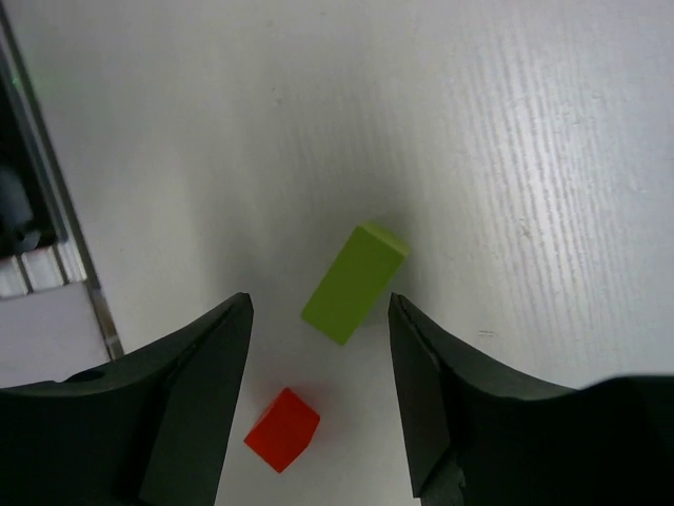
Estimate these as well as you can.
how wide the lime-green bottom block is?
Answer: 2.4 centimeters
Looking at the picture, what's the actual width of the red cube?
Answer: 3.3 centimeters
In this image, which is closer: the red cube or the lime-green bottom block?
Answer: the lime-green bottom block
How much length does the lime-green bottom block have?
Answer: 5.3 centimeters
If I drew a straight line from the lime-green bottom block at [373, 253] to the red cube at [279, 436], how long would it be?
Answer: 10.4 centimeters
